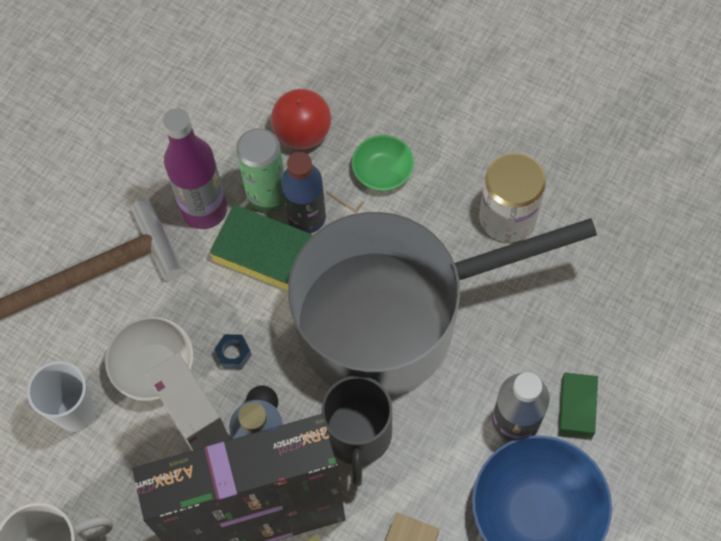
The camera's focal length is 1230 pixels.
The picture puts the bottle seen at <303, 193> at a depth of 148 cm.
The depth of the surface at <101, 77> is 168 cm.
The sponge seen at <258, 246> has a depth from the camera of 155 cm.
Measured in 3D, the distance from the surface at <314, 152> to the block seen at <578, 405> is 48 cm.
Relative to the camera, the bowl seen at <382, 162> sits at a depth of 162 cm.
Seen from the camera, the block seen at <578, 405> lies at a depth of 146 cm.
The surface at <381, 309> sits 154 cm from the camera.
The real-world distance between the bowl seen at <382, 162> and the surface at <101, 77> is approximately 41 cm.
